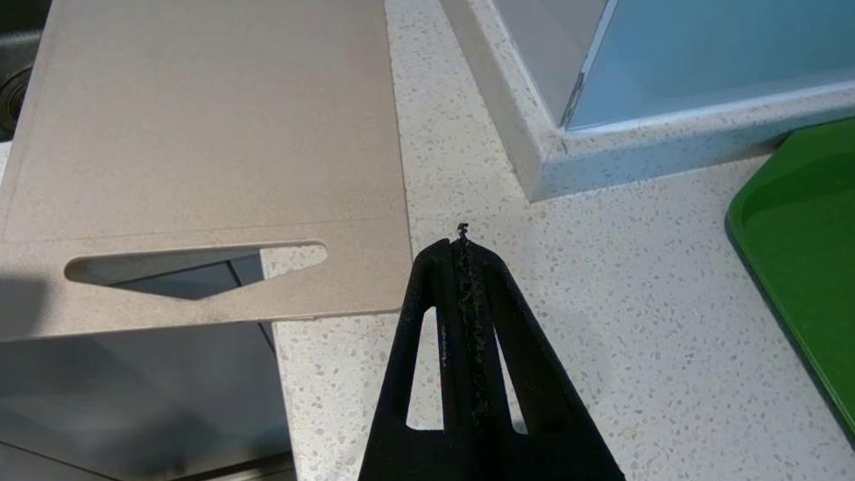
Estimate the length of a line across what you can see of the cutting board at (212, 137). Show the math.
True size ≈ 25.3 cm
Edges: (10, 153), (398, 124)
Size in the image = √((398 - 10)² + (153 - 124)²) = 389 px
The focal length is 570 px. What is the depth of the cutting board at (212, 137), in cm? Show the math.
Distance from the camera = focal length × true size / size in the image = 570 × 25.3 / 389 = 37.1 cm
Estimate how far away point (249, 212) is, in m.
0.347
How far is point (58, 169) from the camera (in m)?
0.357
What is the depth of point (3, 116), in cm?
63.3
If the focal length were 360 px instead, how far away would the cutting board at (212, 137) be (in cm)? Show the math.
Distance from the camera = focal length × true size / size in the image = 360 × 25.3 / 389 = 23.4 cm
